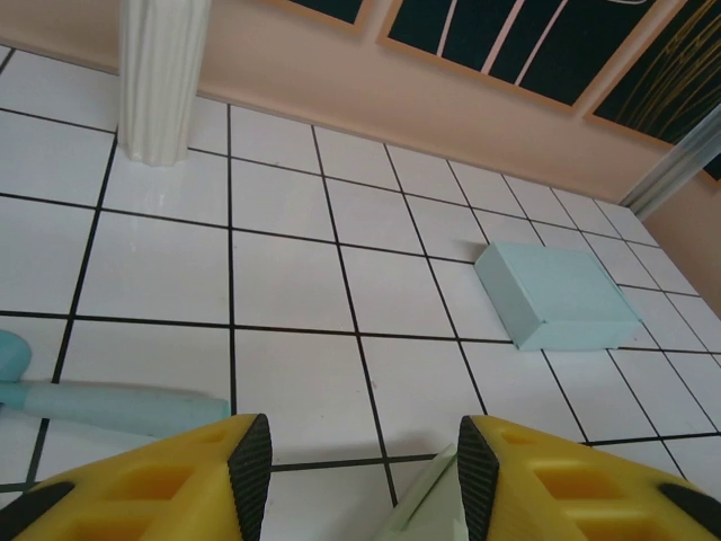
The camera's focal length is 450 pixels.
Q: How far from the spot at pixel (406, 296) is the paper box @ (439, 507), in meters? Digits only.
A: 0.184
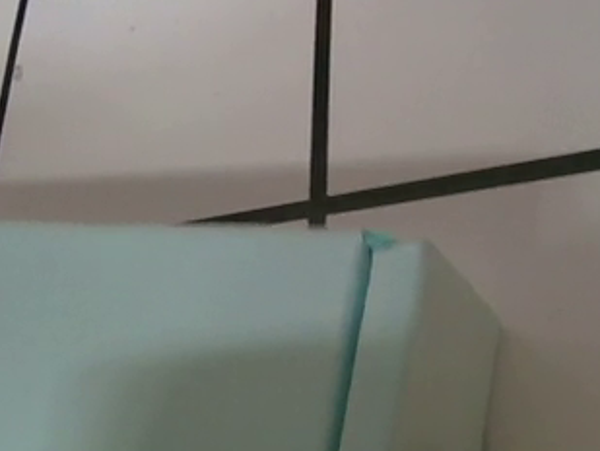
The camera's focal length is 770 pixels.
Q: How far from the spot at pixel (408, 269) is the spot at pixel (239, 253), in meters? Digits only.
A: 0.024
